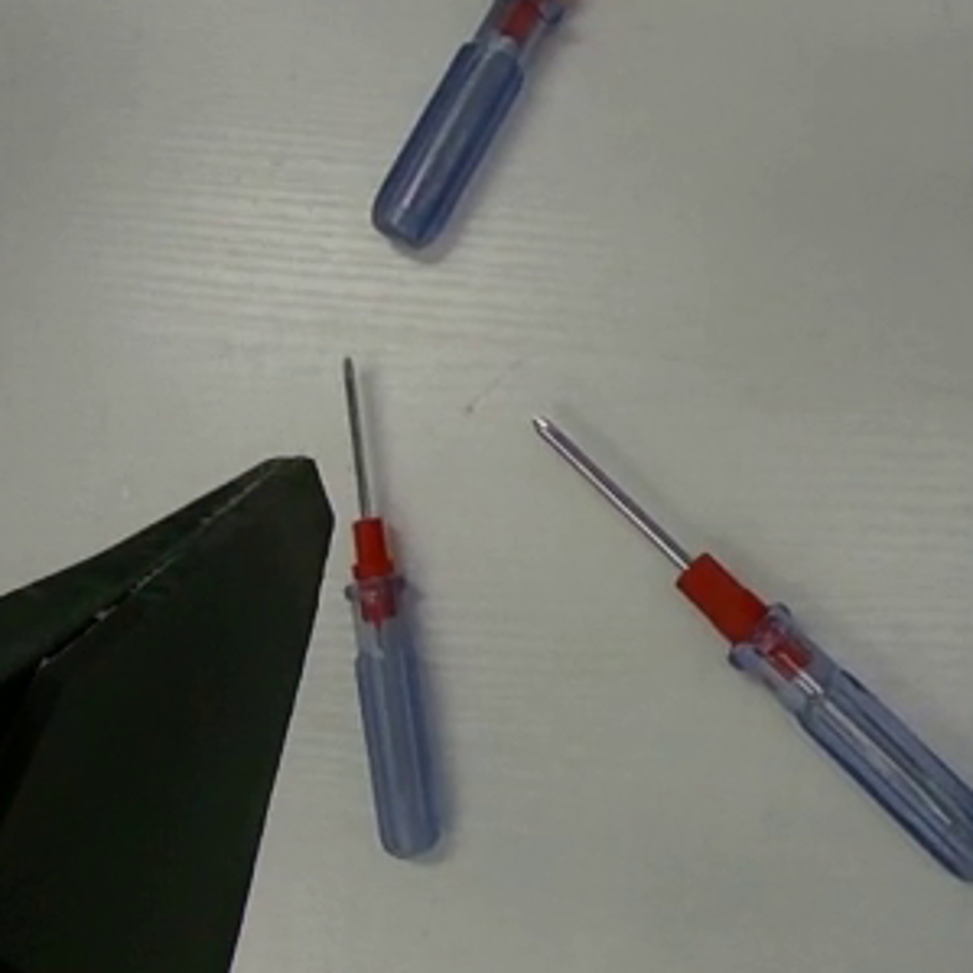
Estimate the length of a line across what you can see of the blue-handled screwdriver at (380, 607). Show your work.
Real span ≈ 12.7 cm
Endpoints: (348, 359), (412, 853)
Apparent span = sqrt((412 - 348)^2 + (853 - 359)^2) = 498 px
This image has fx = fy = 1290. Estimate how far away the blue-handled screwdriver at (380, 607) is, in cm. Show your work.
Depth = focal length * real span / apparent span = 1290 * 12.7 / 498 = 32.9 cm
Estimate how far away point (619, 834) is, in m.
0.32
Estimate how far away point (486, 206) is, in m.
0.36
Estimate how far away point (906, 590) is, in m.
0.33
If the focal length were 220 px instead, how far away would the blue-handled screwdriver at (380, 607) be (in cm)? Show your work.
Depth = focal length * real span / apparent span = 220 * 12.7 / 498 = 5.6 cm
